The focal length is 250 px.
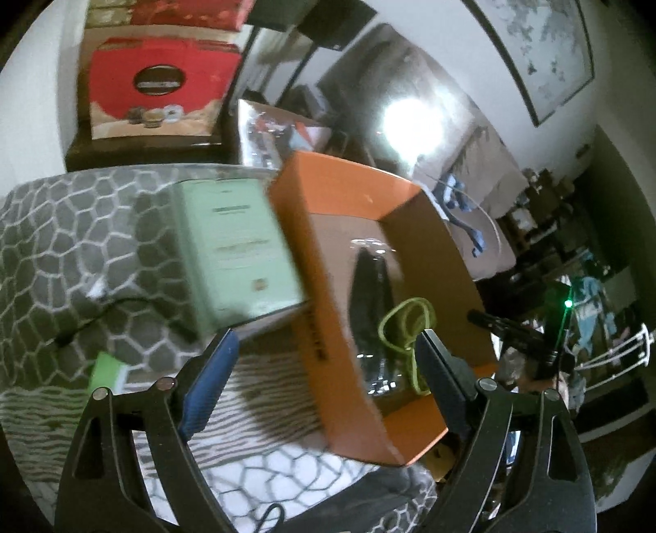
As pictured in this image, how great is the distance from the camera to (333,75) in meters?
0.880

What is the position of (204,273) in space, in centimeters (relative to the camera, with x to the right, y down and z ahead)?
(-7.9, 0.6, 15.3)

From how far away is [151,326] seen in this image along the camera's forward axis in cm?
17.9

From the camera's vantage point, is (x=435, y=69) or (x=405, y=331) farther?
(x=435, y=69)

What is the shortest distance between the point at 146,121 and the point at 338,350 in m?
0.621

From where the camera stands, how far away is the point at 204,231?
16.5 centimetres

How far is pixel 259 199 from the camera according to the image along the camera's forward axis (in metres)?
0.205

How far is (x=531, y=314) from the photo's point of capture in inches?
60.62

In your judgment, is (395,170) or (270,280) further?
(395,170)

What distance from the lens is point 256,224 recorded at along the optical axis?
192mm

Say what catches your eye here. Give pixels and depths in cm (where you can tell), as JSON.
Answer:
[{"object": "grey patterned blanket", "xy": [82, 230]}, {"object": "pale green box", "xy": [238, 250], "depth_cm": 17.3}, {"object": "cord", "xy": [406, 327]}]

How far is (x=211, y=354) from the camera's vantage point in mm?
87

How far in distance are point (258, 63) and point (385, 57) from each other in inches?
20.04

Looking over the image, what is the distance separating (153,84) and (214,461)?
2.053 ft

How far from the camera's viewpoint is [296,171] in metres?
0.225

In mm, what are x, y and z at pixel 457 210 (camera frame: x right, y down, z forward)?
(710, -292, 1218)

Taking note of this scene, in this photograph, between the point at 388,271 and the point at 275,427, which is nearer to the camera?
the point at 275,427

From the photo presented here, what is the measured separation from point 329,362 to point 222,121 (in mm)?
684
